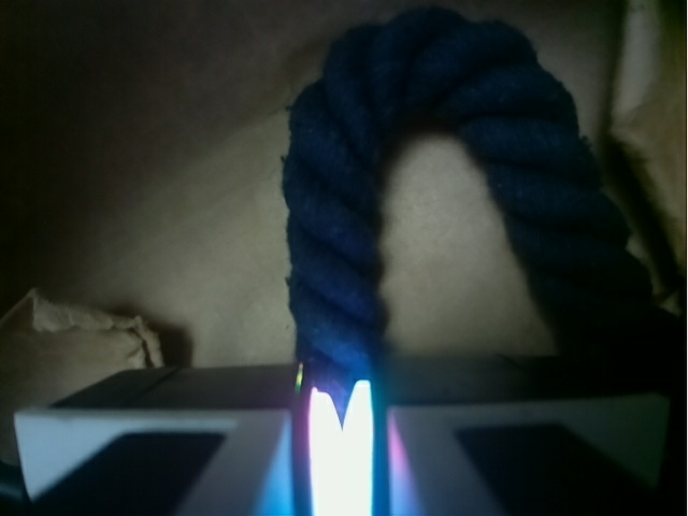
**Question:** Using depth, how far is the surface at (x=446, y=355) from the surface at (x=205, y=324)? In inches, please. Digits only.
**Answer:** 2.0

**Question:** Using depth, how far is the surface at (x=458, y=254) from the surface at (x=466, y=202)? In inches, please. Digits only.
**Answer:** 0.4

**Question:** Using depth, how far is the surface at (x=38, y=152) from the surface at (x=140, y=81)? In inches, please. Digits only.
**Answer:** 1.2

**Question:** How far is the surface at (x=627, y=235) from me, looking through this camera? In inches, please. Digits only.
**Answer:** 2.2

